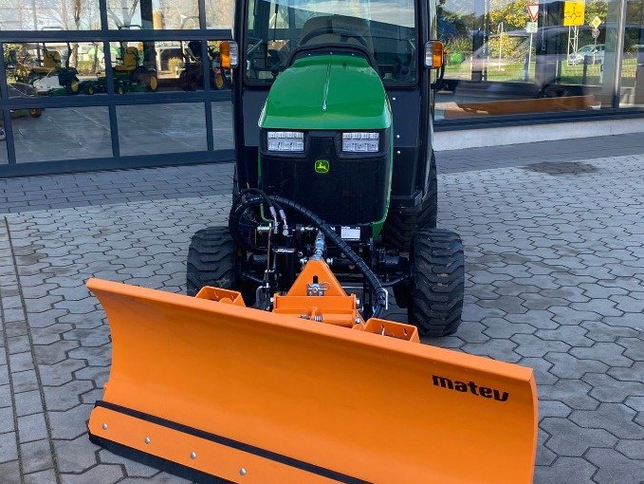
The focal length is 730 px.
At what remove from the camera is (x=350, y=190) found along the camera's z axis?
3.69 m

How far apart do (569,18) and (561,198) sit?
199 inches

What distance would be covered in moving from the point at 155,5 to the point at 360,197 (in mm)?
6310

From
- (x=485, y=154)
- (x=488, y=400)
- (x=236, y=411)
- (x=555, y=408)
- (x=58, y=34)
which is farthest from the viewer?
(x=485, y=154)

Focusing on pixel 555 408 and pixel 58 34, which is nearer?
pixel 555 408

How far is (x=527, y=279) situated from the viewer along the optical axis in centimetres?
512

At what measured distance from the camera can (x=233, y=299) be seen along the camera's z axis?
3125 mm

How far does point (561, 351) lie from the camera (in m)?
3.97

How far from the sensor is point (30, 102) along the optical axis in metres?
8.57

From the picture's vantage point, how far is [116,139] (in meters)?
9.05

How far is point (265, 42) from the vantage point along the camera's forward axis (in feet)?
14.6

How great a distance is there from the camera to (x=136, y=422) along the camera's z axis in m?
3.01

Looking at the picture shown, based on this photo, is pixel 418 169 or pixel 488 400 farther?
pixel 418 169

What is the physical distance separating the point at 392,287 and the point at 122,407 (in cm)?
151

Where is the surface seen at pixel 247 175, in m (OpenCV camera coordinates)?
(-0.45, -0.40, 4.37)

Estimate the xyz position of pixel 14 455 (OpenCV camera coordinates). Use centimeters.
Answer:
(-129, 90, 306)

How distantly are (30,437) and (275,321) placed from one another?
4.70 feet

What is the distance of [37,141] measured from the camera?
871cm

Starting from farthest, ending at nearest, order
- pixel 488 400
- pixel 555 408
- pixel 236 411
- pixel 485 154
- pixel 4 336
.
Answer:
pixel 485 154 → pixel 4 336 → pixel 555 408 → pixel 236 411 → pixel 488 400

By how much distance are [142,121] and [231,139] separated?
1175mm

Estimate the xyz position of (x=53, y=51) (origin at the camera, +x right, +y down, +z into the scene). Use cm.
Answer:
(-319, -226, 861)

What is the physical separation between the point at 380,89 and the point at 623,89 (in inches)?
369

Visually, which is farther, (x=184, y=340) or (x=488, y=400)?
(x=184, y=340)
